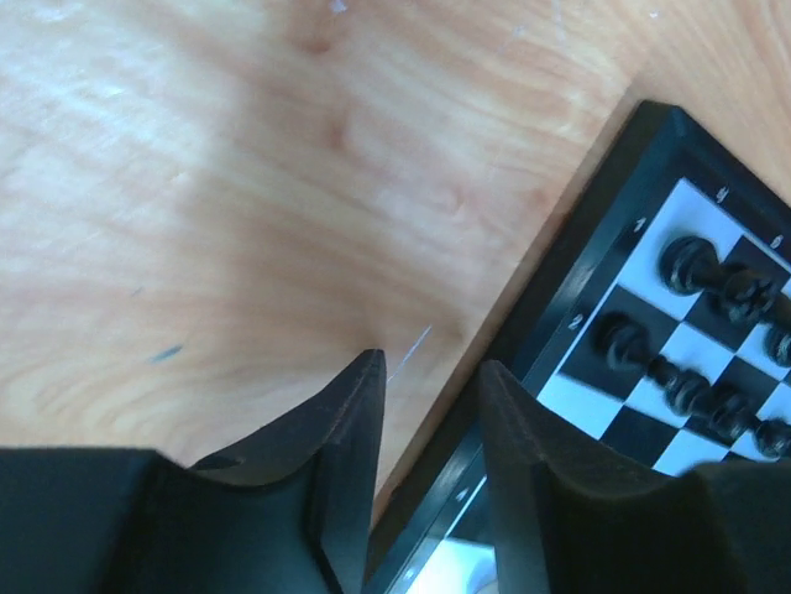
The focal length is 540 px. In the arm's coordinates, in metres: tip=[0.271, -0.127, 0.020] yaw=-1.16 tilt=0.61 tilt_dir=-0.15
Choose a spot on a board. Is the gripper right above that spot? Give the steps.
Board: at (671, 188)
Where the gripper would land: (418, 354)
Error right in the image ≈ 0.066 m
Error up in the image ≈ 0.049 m
Image right, in the arm's axes = (cos(yaw), sin(yaw)) = (cos(-1.16), sin(-1.16)) = (0.399, -0.917)
Image up, in the arm's axes = (-sin(yaw), cos(yaw)) = (0.917, 0.399)
Move = error right × image right + error up × image up = 0.066 × (0.399, -0.917) + 0.049 × (0.917, 0.399) = (0.071, -0.041) m
Goal = tip + move = (0.271, -0.127) + (0.071, -0.041) = (0.342, -0.168) m
Length of the move = √(0.071² + (-0.041)²) = 0.082 m
Lined up (within 0.02 m)? 0.082 ≥ 0.02, so no
